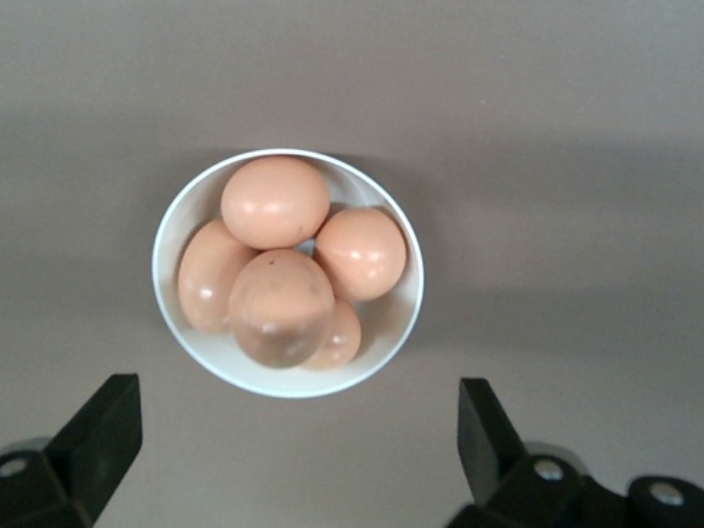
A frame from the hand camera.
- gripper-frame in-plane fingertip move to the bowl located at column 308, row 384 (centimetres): left 0.4 / down 4.5
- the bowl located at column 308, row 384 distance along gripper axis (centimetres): 9.6
